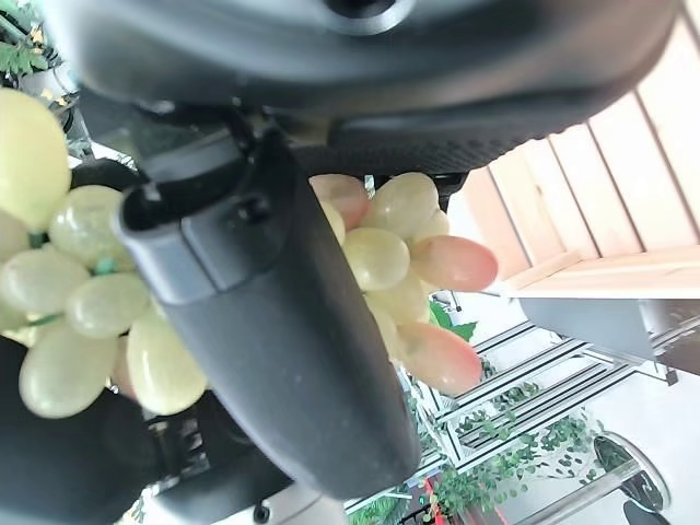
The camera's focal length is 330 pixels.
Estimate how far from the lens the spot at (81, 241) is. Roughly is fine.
9cm
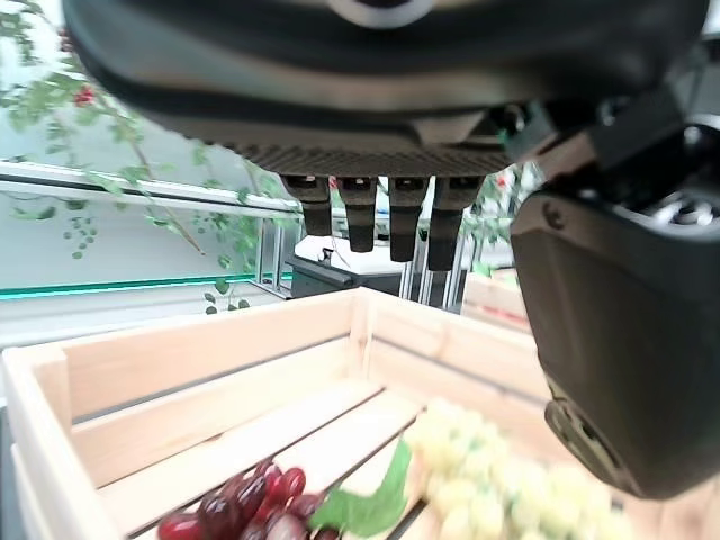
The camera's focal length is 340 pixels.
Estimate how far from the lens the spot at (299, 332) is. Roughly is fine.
39cm
